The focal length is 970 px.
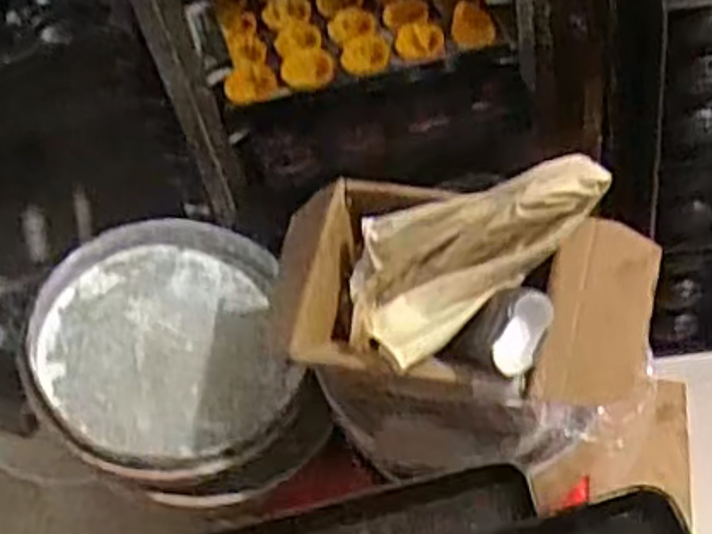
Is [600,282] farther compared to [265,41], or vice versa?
[265,41]

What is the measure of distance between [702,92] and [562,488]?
1.637 feet

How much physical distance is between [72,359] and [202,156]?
0.342 m

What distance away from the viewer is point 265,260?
48.61 inches

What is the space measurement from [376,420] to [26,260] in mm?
993

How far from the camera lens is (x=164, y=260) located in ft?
4.019

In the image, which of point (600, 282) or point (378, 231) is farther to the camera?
point (378, 231)

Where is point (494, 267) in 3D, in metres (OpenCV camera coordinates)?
(0.135, 0.000, 0.928)

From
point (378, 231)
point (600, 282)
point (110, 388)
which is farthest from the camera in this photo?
point (110, 388)

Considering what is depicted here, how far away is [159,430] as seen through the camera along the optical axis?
1140 millimetres

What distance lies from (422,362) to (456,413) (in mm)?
141

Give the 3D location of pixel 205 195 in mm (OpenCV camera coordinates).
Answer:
(-207, -101, 1425)

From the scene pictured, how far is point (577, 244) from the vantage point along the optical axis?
0.885 metres

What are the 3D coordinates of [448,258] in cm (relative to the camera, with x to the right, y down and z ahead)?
(9.0, -0.8, 93.0)

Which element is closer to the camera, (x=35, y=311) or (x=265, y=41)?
(x=35, y=311)

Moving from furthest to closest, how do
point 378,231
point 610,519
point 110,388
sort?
point 110,388, point 378,231, point 610,519

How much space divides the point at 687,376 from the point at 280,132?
0.698 metres

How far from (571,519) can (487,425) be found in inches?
10.06

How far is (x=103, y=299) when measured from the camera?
1.203 metres

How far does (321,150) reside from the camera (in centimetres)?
136.5

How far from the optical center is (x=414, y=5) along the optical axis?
1379 millimetres

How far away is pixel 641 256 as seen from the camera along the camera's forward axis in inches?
34.86

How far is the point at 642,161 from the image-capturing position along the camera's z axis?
152.0cm
